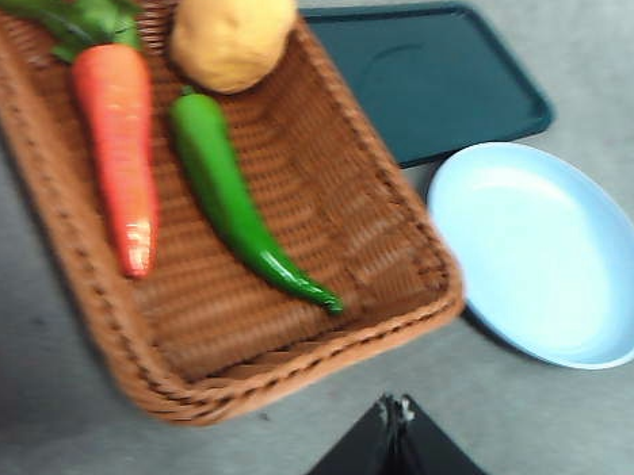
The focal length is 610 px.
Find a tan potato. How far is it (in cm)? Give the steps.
Pixel: (233, 23)
Opposite edges: (172, 30), (293, 30)
Apparent size = 293 − 172 = 121 px
Actual size ≈ 7.3 cm
Distance from the camera = focal length × actual size ÷ apparent size = 610 × 7.3 ÷ 121 = 36.8 cm
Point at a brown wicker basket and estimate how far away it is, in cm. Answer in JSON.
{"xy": [225, 320], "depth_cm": 34.1}
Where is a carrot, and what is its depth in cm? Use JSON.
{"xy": [114, 142], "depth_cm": 33.1}
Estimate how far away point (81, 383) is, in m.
0.31
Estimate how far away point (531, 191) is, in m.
0.52
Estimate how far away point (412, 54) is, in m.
0.55
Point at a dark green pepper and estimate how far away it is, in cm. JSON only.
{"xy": [230, 196], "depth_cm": 34.8}
